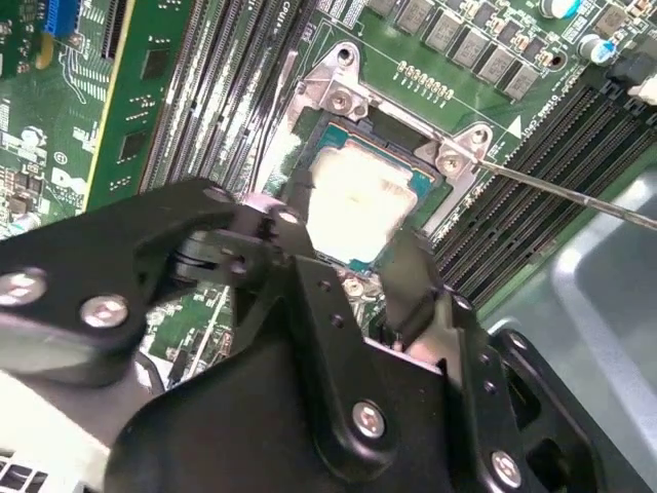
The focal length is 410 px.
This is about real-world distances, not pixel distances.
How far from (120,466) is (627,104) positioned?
16.0cm

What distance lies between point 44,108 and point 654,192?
230 millimetres

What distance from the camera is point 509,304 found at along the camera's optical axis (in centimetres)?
18.9

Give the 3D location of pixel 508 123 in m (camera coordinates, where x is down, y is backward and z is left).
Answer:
(-0.043, -0.145, -0.065)

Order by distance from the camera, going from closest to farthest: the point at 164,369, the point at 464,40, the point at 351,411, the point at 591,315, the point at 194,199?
1. the point at 351,411
2. the point at 194,199
3. the point at 464,40
4. the point at 591,315
5. the point at 164,369

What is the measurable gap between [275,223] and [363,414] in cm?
5.9

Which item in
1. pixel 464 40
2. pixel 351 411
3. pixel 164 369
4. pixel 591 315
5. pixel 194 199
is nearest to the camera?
pixel 351 411

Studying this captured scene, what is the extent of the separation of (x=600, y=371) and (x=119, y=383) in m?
0.149

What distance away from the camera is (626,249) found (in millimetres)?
152

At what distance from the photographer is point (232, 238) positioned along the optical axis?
0.316 feet

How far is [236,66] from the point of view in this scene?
0.450ft

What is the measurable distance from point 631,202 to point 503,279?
5.7 centimetres

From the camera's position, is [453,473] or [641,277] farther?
[641,277]

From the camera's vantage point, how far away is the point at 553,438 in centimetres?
9.0

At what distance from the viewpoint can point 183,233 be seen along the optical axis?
0.088 m

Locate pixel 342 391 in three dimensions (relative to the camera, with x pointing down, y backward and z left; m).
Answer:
(0.023, -0.064, -0.002)

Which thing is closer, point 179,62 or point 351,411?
point 351,411

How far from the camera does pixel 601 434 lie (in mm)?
89

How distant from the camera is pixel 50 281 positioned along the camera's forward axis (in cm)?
5.9

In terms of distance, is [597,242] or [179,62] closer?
[179,62]

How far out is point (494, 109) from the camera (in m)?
0.142

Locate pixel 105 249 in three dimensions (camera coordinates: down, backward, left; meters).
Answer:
(0.001, -0.070, 0.038)
